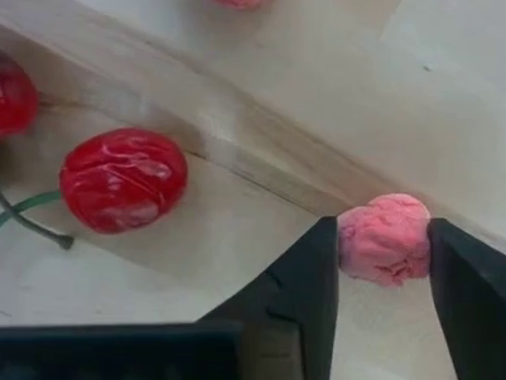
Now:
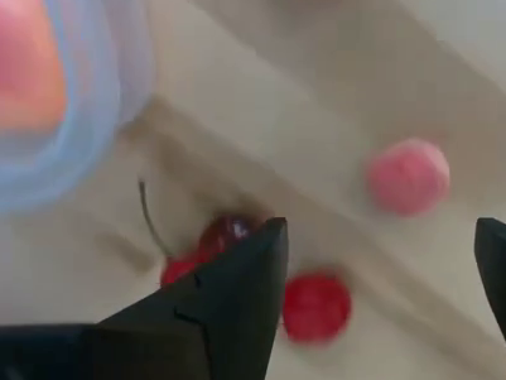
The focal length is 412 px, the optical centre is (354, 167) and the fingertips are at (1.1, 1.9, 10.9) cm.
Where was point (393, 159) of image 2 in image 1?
out of view
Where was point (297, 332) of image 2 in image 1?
[98, 218]
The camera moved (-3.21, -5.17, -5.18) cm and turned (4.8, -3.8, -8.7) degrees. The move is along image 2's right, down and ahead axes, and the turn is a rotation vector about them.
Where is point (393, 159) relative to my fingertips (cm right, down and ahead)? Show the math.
In image 1: out of view, so can't triangulate
Depth ~ 14.1 cm
Right of the camera = (x - centre x) * depth / focal length = (393 - 354) * 14.1 / 412 = 1.3 cm
Down from the camera = (y - centre y) * depth / focal length = (159 - 167) * 14.1 / 412 = -0.3 cm
Offset = (right, down, depth) - fingertips = (1.3, -0.3, 14.1) - (1.1, 1.9, 10.9) = (0.2, -2.2, 3.2) cm
Between the fingers? no
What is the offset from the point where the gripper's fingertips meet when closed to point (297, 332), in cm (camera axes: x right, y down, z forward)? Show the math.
In image 1: (98, 218)
Lens distortion: small
Corrected for the turn = (98, 218) rotated by (-4.8, 3.8, 8.7) degrees = (125, 214)
Disparity in x = 125 - 297 = -172 px
Pixels from centre = 125 - 354 = -229 px
Depth = (focal length * move right - pixels from centre * move ahead) / disparity = (412 * (-3.21) - (-229) * (-5.18)) / (-172) = (-1322.52 - 1186.22) / (-172) = -2508.74 / (-172) = 14.6 cm
Right of the camera = (x - centre x) * depth / focal length = (297 - 354) * 14.6 / 412 = -2.0 cm
Down from the camera = (y - centre y) * depth / focal length = (332 - 167) * 14.6 / 412 = 5.8 cm
Offset = (right, down, depth) - fingertips = (-2.0, 5.8, 14.6) - (1.1, 1.9, 10.9) = (-3.1, 3.9, 3.7) cm
Between the fingers? no
